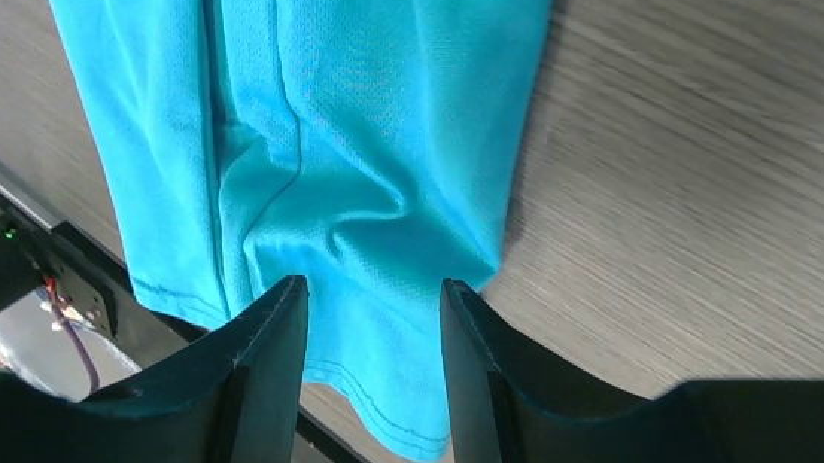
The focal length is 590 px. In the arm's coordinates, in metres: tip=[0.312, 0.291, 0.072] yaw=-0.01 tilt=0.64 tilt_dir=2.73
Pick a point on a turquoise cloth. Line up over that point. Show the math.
Turquoise cloth: at (301, 37)
Going straight down, the gripper lands at: (453, 206)
Offset right in the picture ≈ -0.051 m
Offset up in the picture ≈ 0.043 m
Picture right, in the arm's axes = (cos(yaw), sin(yaw)) = (cos(-0.01), sin(-0.01)) = (1.000, -0.010)
Picture up, in the arm's axes = (-sin(yaw), cos(yaw)) = (0.010, 1.000)
Move = offset right * picture right + offset up * picture up = -0.051 * (1.000, -0.010) + 0.043 * (0.010, 1.000) = (-0.051, 0.044) m
Target = tip + move = (0.312, 0.291) + (-0.051, 0.044) = (0.261, 0.335) m
Length of the move = sqrt((-0.051)^2 + 0.044^2) = 0.067 m
Lined up already (within 0.02 m)? 0.067 >= 0.02, so no
